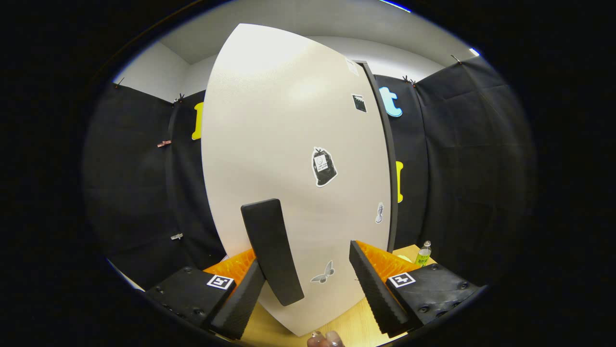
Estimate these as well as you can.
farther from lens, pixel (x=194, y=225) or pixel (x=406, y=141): pixel (x=406, y=141)
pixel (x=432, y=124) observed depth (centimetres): 81.9
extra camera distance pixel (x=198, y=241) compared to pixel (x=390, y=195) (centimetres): 43.3
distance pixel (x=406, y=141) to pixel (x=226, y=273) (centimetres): 114.5
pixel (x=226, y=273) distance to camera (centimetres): 8.1
